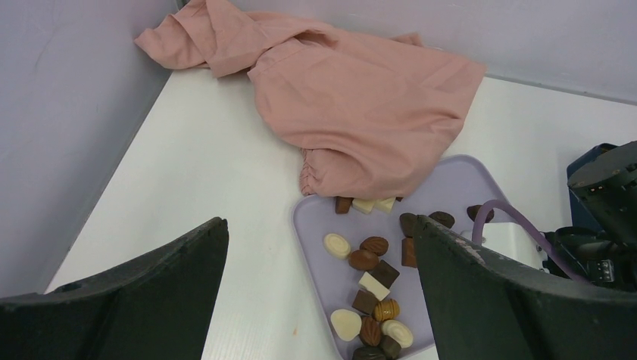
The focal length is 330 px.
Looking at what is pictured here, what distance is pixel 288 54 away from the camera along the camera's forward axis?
1.560 ft

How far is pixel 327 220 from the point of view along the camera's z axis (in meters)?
0.43

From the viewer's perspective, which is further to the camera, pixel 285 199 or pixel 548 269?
pixel 285 199

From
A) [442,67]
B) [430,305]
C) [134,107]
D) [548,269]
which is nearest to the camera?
[430,305]

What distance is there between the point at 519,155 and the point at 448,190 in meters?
0.16

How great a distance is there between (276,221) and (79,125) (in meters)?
0.28

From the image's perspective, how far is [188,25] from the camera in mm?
527

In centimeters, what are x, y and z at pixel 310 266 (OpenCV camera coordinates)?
(-1.0, 10.6, 40.0)

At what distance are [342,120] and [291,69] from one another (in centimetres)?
10.5

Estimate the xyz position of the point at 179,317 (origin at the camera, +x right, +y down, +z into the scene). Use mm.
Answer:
(-42, 42, 99)

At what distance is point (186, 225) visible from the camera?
41.7 cm

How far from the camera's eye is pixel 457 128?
1.604ft

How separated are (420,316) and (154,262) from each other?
0.36 metres

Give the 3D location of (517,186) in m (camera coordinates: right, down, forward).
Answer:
(0.305, 0.010, 0.493)

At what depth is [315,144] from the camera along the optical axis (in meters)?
0.43

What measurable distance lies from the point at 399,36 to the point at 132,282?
641 millimetres

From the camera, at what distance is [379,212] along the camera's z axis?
1.464ft

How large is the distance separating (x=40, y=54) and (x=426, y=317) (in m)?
0.52

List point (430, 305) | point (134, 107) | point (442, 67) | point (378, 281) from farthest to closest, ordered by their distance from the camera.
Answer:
point (442, 67), point (134, 107), point (378, 281), point (430, 305)

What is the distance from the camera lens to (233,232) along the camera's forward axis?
1.368ft

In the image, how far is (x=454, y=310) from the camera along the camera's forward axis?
10.1cm

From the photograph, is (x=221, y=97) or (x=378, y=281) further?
(x=221, y=97)

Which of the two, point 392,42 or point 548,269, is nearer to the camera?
point 548,269
